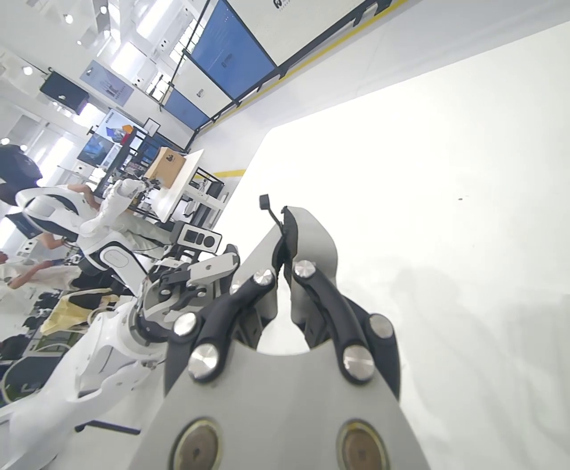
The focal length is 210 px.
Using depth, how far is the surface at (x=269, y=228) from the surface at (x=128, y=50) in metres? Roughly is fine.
6.3 meters.
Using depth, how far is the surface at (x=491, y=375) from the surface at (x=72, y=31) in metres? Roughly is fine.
6.6 meters.
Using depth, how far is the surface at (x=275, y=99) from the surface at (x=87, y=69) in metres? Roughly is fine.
4.2 meters.
